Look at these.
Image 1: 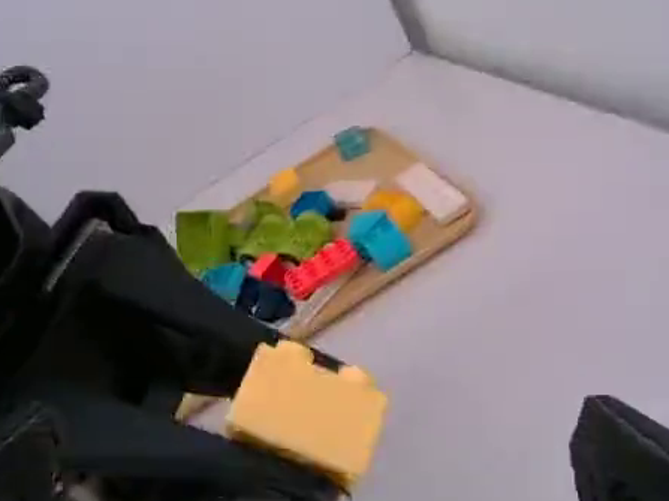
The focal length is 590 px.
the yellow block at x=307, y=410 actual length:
3.3 cm
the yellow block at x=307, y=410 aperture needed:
2.1 cm
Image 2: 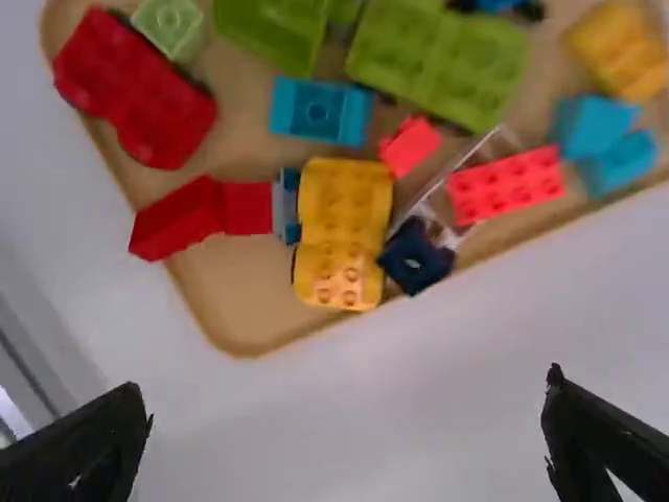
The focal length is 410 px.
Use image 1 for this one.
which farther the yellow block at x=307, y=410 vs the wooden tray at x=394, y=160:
the wooden tray
